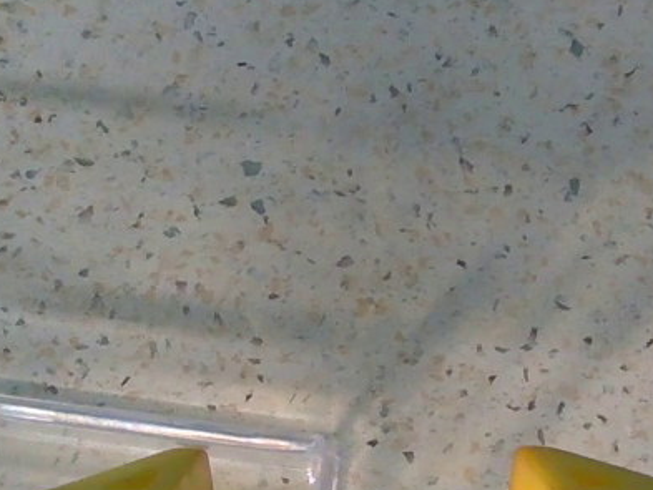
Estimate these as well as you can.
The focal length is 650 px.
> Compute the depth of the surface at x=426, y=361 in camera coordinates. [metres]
0.144 m
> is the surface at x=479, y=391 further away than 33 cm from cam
No
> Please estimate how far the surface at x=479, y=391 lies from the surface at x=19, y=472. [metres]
0.104 m
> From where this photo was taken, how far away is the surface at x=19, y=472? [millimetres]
146 mm
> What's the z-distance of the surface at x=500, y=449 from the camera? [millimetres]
143 mm
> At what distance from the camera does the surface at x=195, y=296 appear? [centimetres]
14.6 cm
